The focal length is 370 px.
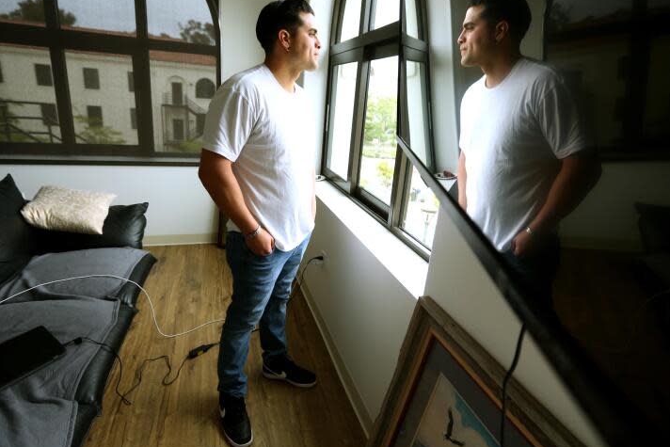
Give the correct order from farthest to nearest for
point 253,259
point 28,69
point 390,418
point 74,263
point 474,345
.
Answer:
point 28,69, point 74,263, point 253,259, point 390,418, point 474,345

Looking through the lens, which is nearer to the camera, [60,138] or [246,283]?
[246,283]

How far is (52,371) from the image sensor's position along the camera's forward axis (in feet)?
4.47

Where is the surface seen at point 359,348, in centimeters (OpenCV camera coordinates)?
(11, 53, 160)

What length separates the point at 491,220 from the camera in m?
0.44

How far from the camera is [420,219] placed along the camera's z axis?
5.18ft

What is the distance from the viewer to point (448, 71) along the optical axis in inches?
19.7

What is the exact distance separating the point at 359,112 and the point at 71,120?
2.35 m

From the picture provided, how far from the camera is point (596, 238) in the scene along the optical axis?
11.0 inches

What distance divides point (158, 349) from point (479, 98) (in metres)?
2.01

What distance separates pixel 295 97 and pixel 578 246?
1.23 metres

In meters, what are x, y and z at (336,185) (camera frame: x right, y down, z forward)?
(0.01, -0.27, 2.65)

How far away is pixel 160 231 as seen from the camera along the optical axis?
3.24 meters

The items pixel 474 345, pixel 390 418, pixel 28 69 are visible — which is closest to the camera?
pixel 474 345

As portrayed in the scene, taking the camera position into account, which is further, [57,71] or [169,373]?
[57,71]

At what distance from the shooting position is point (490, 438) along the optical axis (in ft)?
2.24

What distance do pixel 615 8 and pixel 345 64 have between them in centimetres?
246

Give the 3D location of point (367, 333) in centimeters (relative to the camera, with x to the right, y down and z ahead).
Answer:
(13, 45, 152)

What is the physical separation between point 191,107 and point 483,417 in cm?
317

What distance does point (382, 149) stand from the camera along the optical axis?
6.62ft

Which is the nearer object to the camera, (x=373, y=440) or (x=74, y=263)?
(x=373, y=440)

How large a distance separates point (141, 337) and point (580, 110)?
223 cm

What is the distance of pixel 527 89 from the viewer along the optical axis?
349 millimetres
